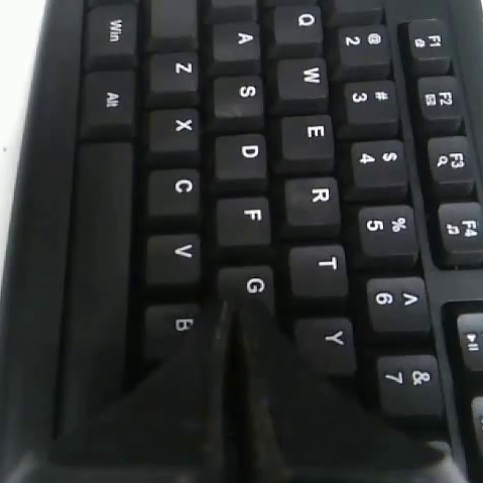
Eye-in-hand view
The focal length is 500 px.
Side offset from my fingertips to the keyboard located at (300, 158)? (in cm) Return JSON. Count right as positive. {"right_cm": 2.0}
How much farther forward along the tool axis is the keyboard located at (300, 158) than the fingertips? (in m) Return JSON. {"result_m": 0.036}
